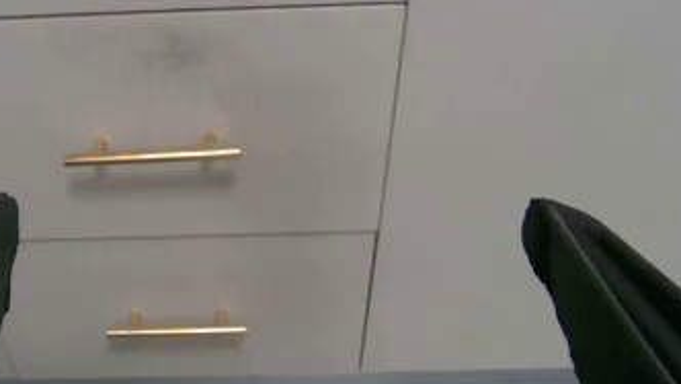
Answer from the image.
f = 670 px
* **camera range to pixel <130, 136>:** 56 cm
* **pixel <132, 198> vs pixel <265, 364> farther:** Pixel <265, 364>
* **front-most of pixel <222, 220>, pixel <83, 11>:** Pixel <83, 11>
* **pixel <312, 74> camera depth:** 56 cm
* **measured distance pixel <265, 364> to pixel <19, 97>:** 43 cm
* **viewer distance to pixel <19, 97>:** 53 cm
